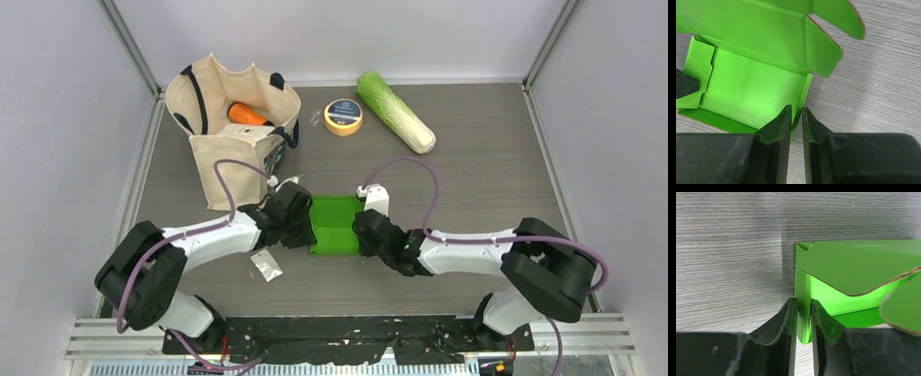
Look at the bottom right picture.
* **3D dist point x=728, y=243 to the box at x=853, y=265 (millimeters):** 84
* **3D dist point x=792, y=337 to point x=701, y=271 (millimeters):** 77
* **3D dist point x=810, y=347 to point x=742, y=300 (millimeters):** 95
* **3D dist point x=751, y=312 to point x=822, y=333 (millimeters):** 91
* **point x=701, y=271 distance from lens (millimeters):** 125
